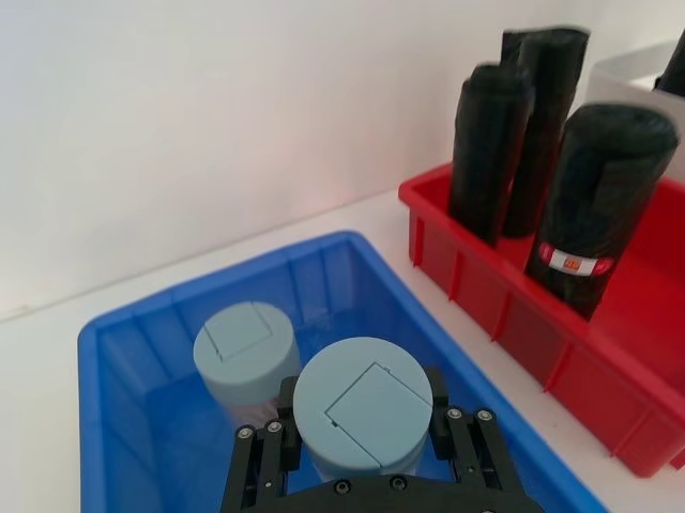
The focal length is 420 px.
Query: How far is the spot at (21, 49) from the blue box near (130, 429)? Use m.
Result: 0.226
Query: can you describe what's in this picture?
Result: a black gripper is at a container with a pale lid over a blue bin holding another similar container, next to a red bin with black rolls in it, all against a white wall.
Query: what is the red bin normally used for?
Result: it's normally used for holding and sorting items.
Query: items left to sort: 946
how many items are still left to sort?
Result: 946 items
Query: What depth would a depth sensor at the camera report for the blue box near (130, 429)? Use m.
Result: 0.216
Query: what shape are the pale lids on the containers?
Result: the lids are round.
